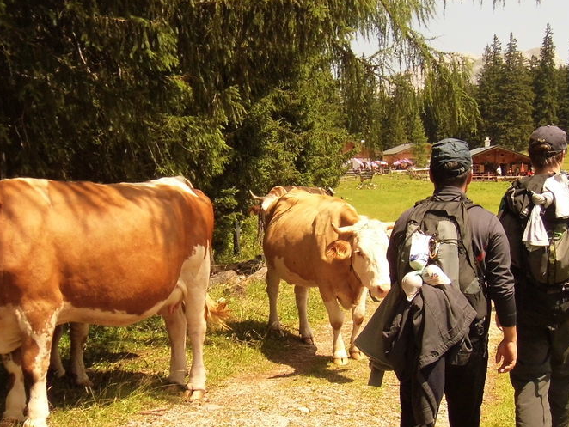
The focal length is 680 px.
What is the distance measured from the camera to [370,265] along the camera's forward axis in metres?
7.17

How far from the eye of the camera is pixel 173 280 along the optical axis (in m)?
6.41

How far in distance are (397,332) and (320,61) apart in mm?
5548

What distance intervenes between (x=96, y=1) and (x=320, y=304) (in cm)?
686

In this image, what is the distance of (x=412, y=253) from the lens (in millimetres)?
3680

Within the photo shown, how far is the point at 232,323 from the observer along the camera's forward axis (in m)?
9.81

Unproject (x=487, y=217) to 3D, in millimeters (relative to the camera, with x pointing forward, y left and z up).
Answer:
(3879, -1184, -27)

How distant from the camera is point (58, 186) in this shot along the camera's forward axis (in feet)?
19.2

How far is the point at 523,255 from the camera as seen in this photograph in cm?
416

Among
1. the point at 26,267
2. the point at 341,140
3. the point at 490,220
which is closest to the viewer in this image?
the point at 490,220

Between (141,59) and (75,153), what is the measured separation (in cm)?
174

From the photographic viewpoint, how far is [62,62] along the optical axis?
19.7ft

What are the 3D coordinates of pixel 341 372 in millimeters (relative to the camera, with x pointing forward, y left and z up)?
(7448, -643, -1776)

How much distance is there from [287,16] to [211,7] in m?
0.70

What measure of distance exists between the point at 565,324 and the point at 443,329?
1.09 m

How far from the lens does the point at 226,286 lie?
11.9 m

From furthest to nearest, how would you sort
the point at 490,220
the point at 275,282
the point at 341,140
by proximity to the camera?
1. the point at 341,140
2. the point at 275,282
3. the point at 490,220

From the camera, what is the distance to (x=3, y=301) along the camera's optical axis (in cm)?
531

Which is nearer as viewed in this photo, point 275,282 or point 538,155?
point 538,155

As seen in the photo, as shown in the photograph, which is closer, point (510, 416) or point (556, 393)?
point (556, 393)

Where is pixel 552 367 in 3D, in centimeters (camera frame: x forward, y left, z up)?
(435, -177, -102)

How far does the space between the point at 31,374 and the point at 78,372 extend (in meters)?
1.45

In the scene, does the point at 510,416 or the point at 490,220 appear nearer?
the point at 490,220
